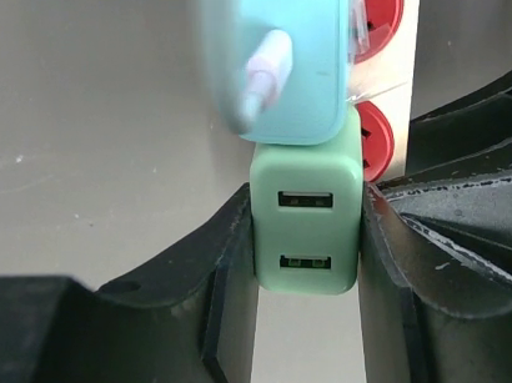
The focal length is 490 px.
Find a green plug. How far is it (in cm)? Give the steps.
Location: (304, 228)
Edges: (251, 205), (362, 199)
Apparent span = √((362 − 251)² + (205 − 199)²) = 111 px
Physical span ≈ 2.6 cm
Distance = focal length × physical span / apparent span = 490 × 2.6 / 111 = 11.5 cm
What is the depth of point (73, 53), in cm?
16.7
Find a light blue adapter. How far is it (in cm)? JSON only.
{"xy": [289, 19], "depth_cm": 9.8}
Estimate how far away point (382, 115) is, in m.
0.145
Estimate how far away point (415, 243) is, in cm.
9.6
